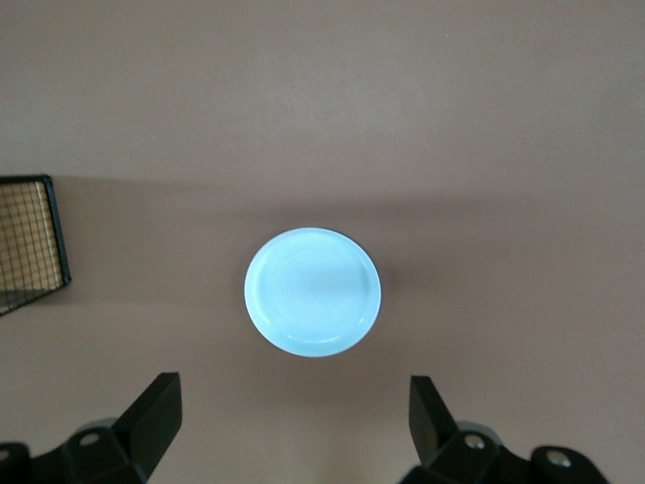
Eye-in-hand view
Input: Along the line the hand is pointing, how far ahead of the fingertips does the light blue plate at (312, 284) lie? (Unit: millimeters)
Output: 372 millimeters
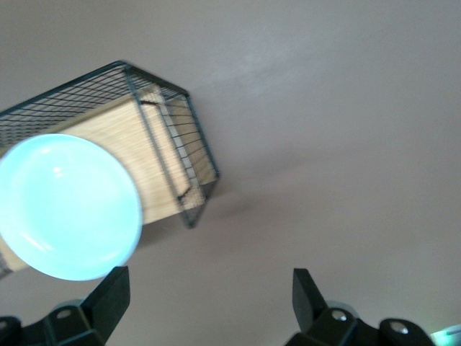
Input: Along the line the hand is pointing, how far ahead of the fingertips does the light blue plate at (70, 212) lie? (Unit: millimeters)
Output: 187 millimeters
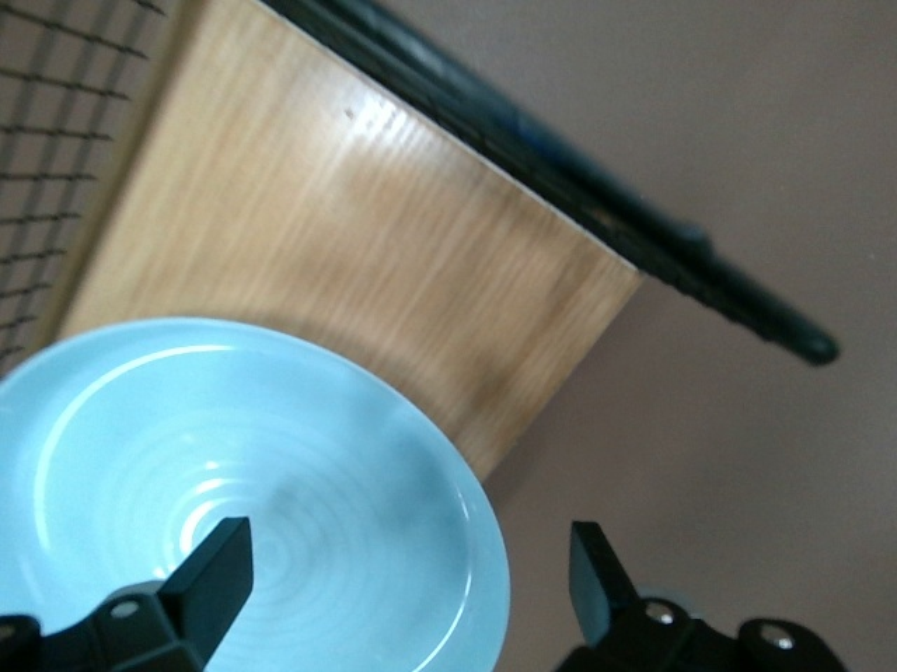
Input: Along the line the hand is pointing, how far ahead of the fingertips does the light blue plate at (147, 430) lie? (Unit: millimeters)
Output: 16 millimeters
